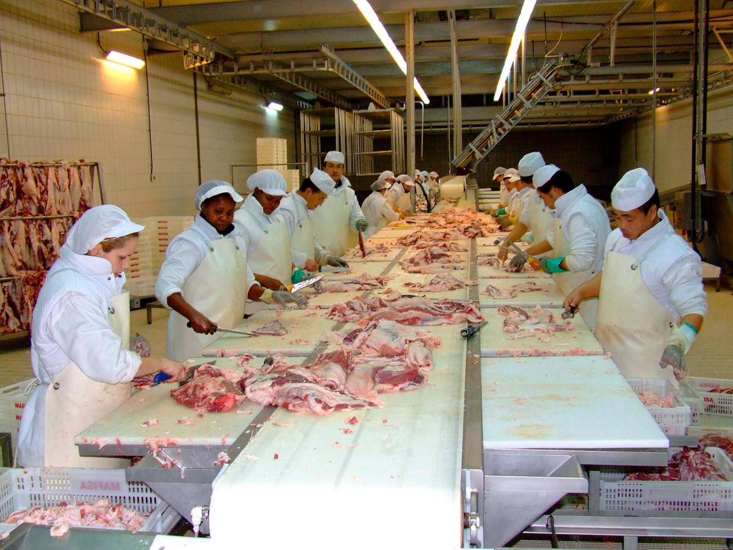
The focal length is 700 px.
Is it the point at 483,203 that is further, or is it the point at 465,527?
the point at 483,203

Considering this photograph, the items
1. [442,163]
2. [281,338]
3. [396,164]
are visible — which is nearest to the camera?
[281,338]

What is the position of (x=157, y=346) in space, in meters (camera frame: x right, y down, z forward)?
(-2.31, 0.79, 7.75)

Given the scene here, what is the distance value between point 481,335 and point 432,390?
38.7 inches

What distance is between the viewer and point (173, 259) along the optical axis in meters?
4.10

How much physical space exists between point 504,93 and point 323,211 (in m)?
10.3

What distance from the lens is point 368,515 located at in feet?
5.91

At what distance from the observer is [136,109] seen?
1145 cm

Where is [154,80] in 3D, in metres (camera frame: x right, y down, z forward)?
(-3.65, -3.36, 12.13)

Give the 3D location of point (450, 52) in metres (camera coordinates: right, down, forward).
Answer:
(1.75, -4.64, 14.66)

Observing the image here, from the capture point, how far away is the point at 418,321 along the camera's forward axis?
381cm

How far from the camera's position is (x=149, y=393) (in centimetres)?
281

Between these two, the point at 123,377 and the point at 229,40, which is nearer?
the point at 123,377

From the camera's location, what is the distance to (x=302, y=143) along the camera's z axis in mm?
16594

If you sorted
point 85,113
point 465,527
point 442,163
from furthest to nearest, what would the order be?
point 442,163 > point 85,113 > point 465,527

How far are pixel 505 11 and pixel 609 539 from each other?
38.7ft

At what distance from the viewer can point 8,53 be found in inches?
322

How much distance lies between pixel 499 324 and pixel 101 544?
8.04 feet

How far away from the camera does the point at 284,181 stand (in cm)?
584

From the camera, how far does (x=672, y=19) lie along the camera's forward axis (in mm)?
12188

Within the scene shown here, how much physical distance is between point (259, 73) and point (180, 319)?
1069 centimetres

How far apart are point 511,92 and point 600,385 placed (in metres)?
19.3
